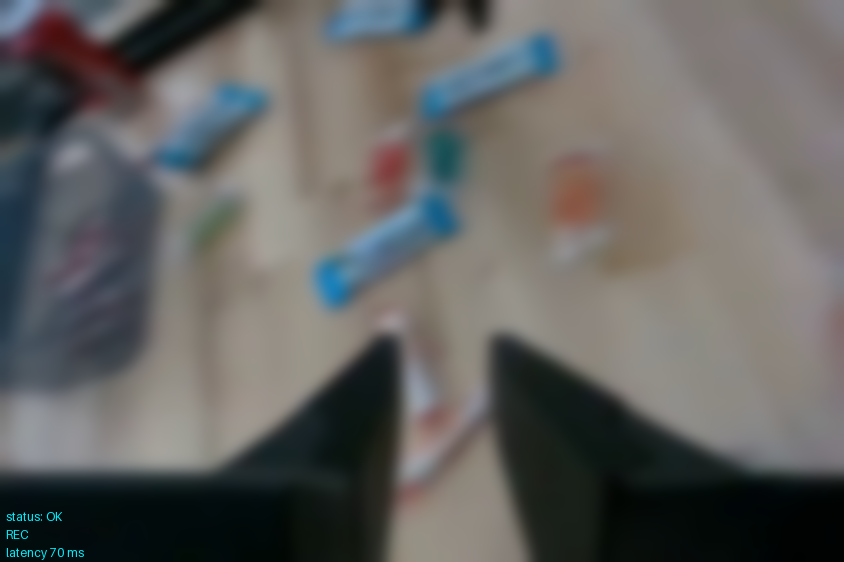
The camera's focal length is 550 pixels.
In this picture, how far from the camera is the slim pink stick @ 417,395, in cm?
29.0 cm
